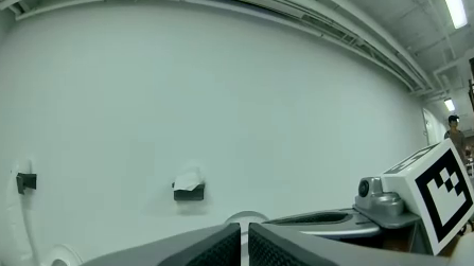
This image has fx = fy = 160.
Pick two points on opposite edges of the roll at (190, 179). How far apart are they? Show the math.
Real size ≈ 15.3 cm
Edges: (175, 179), (203, 179)
Size in the image = 203 - 175 = 28 px
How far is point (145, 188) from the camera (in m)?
0.815
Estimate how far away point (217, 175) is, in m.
0.956
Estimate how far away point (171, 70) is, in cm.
96.5
